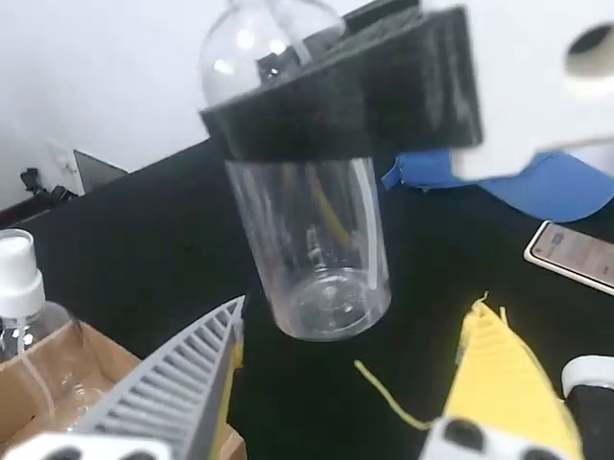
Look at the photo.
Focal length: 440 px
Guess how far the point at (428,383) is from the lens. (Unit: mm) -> 327
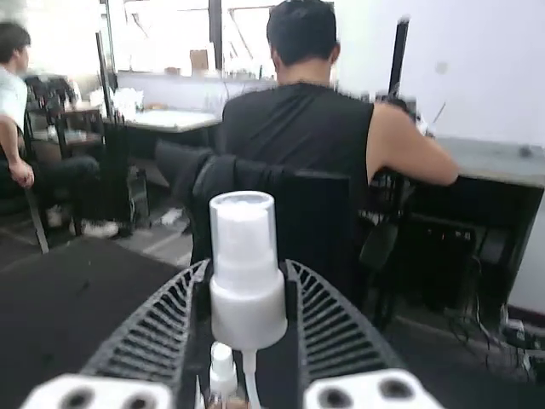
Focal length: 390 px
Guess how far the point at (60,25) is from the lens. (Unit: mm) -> 2701
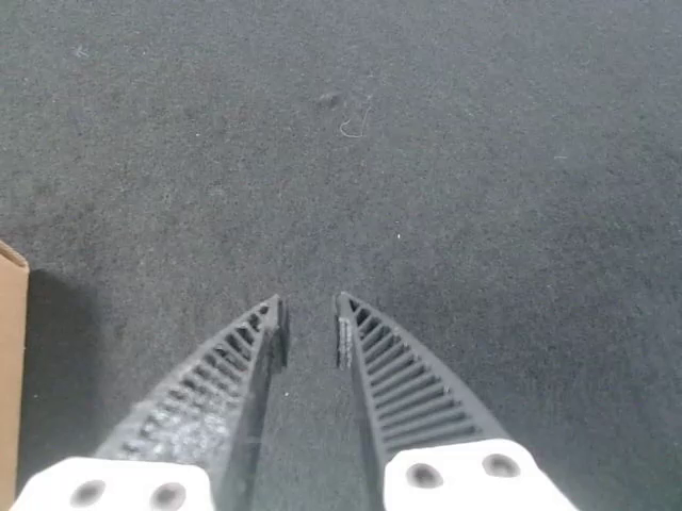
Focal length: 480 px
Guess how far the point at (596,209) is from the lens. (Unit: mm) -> 197
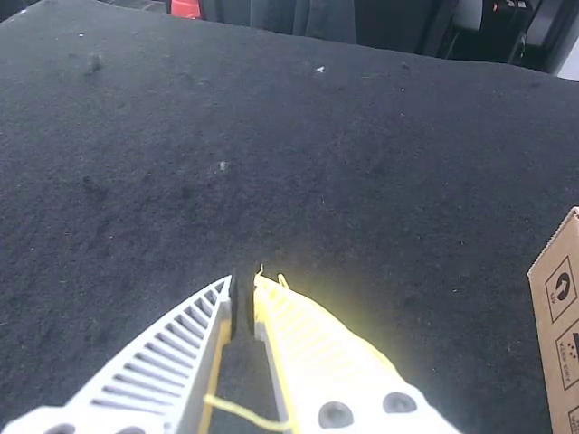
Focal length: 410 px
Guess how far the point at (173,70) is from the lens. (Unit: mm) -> 427
